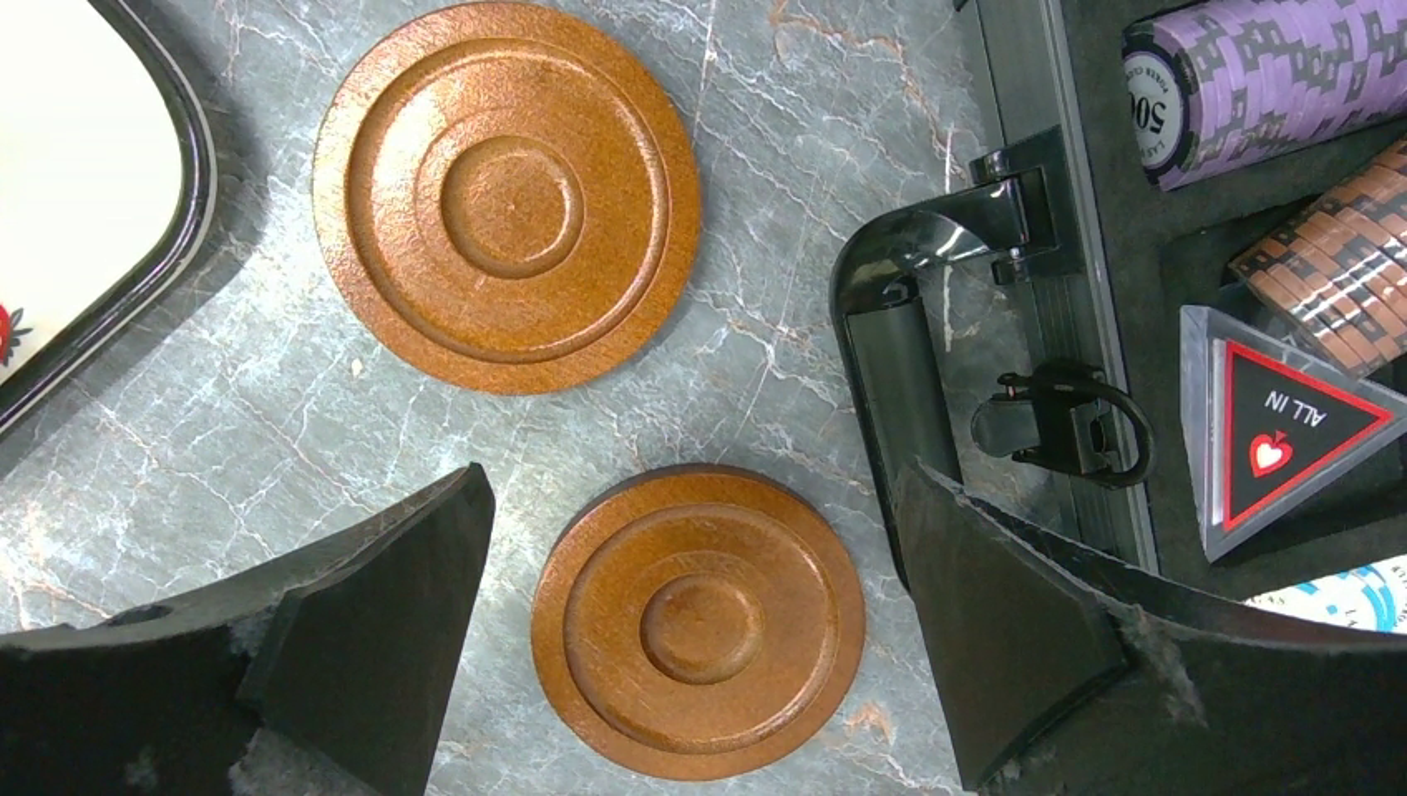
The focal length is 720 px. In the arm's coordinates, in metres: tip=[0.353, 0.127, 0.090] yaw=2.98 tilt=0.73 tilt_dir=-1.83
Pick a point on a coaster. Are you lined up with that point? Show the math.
Coaster: at (701, 601)
Where the gripper would land if it went straight down: (674, 412)
Gap right in the image ≈ 0.008 m
Gap up in the image ≈ -0.063 m
Image right, in the arm's axes = (cos(yaw), sin(yaw)) = (cos(2.98), sin(2.98)) = (-0.987, 0.161)
Image up, in the arm's axes = (-sin(yaw), cos(yaw)) = (-0.161, -0.987)
Move = gap right × image right + gap up × image up = 0.008 × (-0.987, 0.161) + (-0.063) × (-0.161, -0.987) = (0.002, 0.063) m
Goal = tip + move = (0.353, 0.127) + (0.002, 0.063) = (0.355, 0.190) m
Length of the move = √(0.002² + 0.063²) = 0.063 m
Lined up (within 0.02 m)? 0.063 ≥ 0.02, so no
